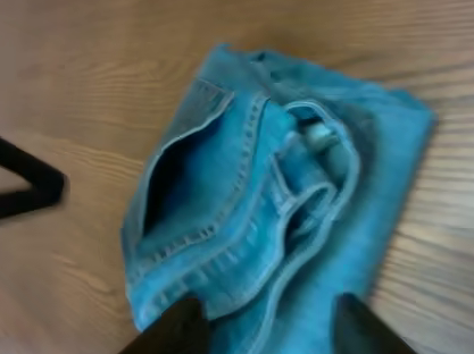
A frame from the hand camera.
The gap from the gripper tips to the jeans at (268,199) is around 12.4 centimeters.
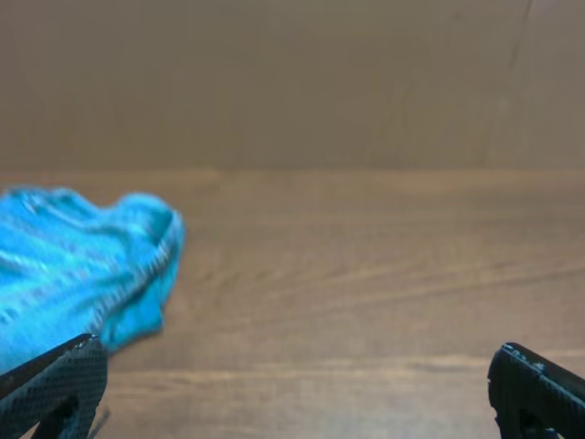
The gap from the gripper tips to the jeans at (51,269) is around 32.7 centimeters.
